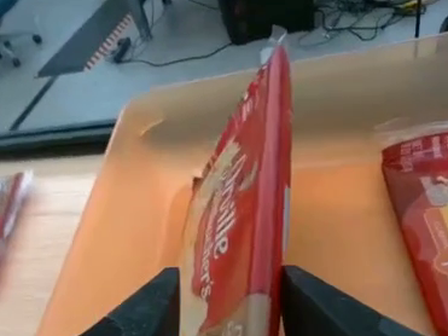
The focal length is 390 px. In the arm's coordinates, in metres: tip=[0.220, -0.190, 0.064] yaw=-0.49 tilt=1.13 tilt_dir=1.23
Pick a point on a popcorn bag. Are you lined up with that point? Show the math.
Popcorn bag: at (243, 237)
Spot straight below the gripper: (227, 281)
Offset right in the image ≈ 0.007 m
Offset up in the image ≈ 0.010 m
Image right, in the arm's axes = (cos(yaw), sin(yaw)) = (cos(-0.49), sin(-0.49)) = (0.882, -0.471)
Image up, in the arm's axes = (-sin(yaw), cos(yaw)) = (0.471, 0.882)
Move = offset right * image right + offset up * image up = 0.007 * (0.882, -0.471) + 0.010 * (0.471, 0.882) = (0.011, 0.006) m
New position = tip + move = (0.220, -0.190) + (0.011, 0.006) = (0.231, -0.184) m
Distance to move = sqrt(0.011^2 + 0.006^2) = 0.013 m
Lined up (within 0.02 m)? 0.013 < 0.02, so yes
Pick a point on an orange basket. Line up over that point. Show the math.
Orange basket: at (352, 202)
Spot straight below the gripper: (227, 281)
Offset right in the image ≈ 0.057 m
Offset up in the image ≈ 0.087 m
Image right, in the arm's axes = (cos(yaw), sin(yaw)) = (cos(-0.49), sin(-0.49)) = (0.882, -0.471)
Image up, in the arm's axes = (-sin(yaw), cos(yaw)) = (0.471, 0.882)
Move = offset right * image right + offset up * image up = 0.057 * (0.882, -0.471) + 0.087 * (0.471, 0.882) = (0.091, 0.050) m
New position = tip + move = (0.220, -0.190) + (0.091, 0.050) = (0.311, -0.140) m
Distance to move = sqrt(0.091^2 + 0.050^2) = 0.104 m
Lined up before moving (within 0.02 m)? 0.104 >= 0.02, so no
